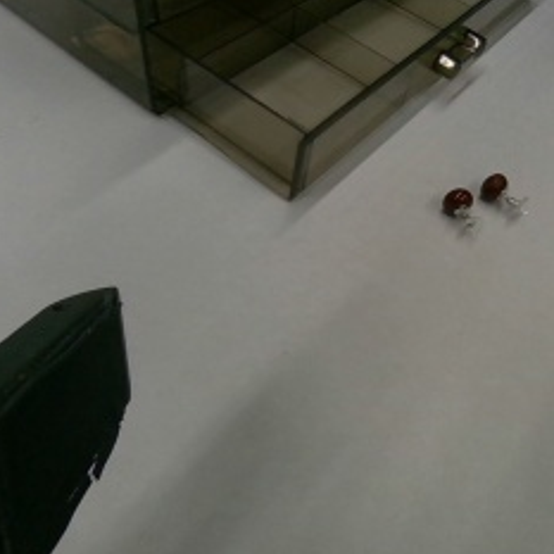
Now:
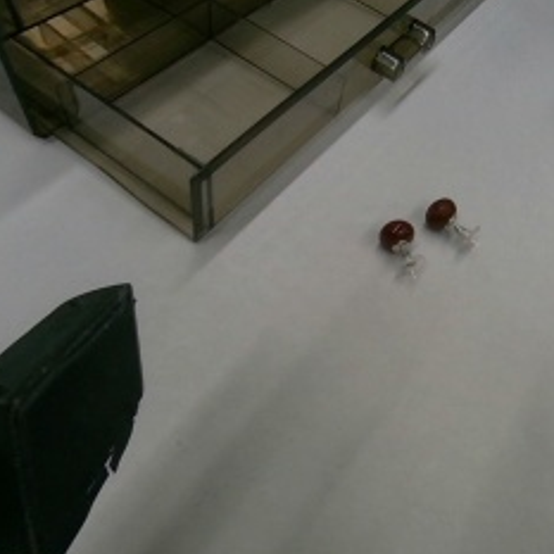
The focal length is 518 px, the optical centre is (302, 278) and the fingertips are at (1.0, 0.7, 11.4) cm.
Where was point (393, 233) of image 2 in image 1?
[455, 199]
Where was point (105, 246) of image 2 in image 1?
[213, 201]
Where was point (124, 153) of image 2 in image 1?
[227, 128]
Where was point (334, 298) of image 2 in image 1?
[406, 249]
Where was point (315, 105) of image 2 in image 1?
[384, 97]
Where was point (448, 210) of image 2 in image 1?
[500, 183]
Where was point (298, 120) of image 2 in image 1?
[371, 107]
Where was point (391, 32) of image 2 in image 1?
[447, 40]
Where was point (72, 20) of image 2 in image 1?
[189, 20]
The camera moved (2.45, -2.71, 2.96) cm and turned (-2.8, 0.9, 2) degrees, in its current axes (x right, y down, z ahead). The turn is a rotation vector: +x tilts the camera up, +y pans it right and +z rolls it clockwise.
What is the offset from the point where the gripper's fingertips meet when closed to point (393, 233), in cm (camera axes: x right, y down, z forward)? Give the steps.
Match in image 1: (455, 199)
Lens distortion: small
With the camera's turn undone = (455, 199) rotated by (2.8, -0.9, -2) degrees = (444, 168)
Shift in y = 168 - 233 = -65 px
Pixels from centre = 168 - 278 = -110 px
Depth = (focal length * move down - pixels from centre * move ahead) / shift = (518 * (-2.71) - (-110) * 2.96) / (-65) = (-1403.78 - (-325.6)) / (-65) = -1078.18 / (-65) = 16.6 cm
Right of the camera = (x - centre x) * depth / focal length = (393 - 302) * 16.6 / 518 = 2.9 cm
Down from the camera = (y - centre y) * depth / focal length = (233 - 278) * 16.6 / 518 = -1.4 cm
Offset = (right, down, depth) - fingertips = (2.9, -1.4, 16.6) - (1.0, 0.7, 11.4) = (1.9, -2.1, 5.2) cm
Between the fingers? no
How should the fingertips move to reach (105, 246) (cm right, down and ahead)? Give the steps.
Match in image 1: (213, 201)
Lens distortion: small
With the camera's turn undone = (213, 201) rotated by (2.8, -0.9, -2) degrees = (201, 178)
Shift in x = 201 - 105 = 96 px
Pixels from centre = 201 - 302 = -101 px
Depth = (focal length * move right - pixels from centre * move ahead) / shift = (518 * 2.45 - (-101) * 2.96) / 96 = (1269.1 - (-298.96)) / 96 = 1568.06 / 96 = 16.3 cm
Right of the camera = (x - centre x) * depth / focal length = (105 - 302) * 16.3 / 518 = -6.2 cm
Down from the camera = (y - centre y) * depth / focal length = (246 - 278) * 16.3 / 518 = -1.0 cm
Offset = (right, down, depth) - fingertips = (-6.2, -1.0, 16.3) - (1.0, 0.7, 11.4) = (-7.2, -1.7, 4.9) cm
Between the fingers? no
